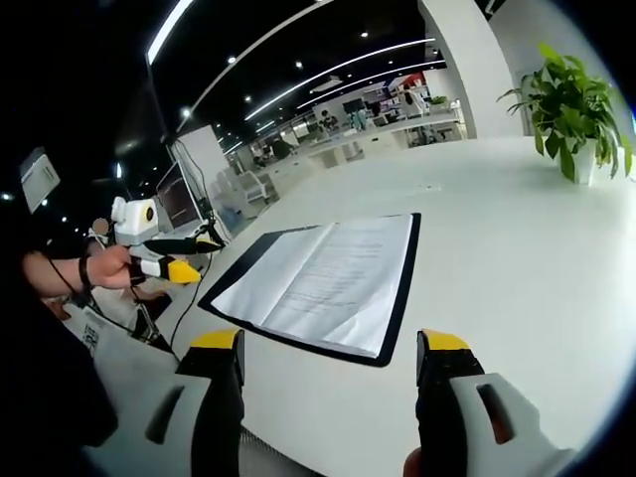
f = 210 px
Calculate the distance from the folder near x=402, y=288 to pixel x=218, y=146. 520 centimetres
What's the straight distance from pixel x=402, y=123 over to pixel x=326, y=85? 345 centimetres
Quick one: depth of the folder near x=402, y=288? 26 centimetres
